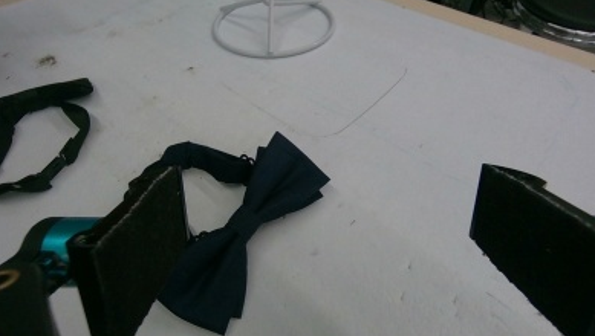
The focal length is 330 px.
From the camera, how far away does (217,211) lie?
0.728ft

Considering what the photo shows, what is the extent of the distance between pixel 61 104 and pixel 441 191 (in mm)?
318

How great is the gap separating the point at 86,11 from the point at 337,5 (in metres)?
0.31

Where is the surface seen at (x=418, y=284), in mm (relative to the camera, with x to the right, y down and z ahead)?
(69, 67, 190)

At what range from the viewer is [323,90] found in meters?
0.30

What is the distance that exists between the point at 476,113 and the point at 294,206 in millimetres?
179

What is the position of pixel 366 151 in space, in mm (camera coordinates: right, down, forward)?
(52, -12, 254)

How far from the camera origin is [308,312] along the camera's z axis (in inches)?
7.13

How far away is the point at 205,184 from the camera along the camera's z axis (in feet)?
0.78

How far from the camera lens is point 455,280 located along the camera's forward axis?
191 millimetres

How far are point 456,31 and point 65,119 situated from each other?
0.40m

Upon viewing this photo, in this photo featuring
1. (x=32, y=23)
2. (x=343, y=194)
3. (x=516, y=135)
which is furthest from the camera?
(x=32, y=23)

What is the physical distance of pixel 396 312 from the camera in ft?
0.59

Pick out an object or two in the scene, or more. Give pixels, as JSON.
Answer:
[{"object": "navy bow tie", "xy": [248, 229]}]

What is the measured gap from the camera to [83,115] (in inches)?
10.65

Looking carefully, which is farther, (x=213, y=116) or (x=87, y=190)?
(x=213, y=116)

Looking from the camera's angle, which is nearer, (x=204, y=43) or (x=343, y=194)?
(x=343, y=194)

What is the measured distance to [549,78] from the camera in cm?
30.6
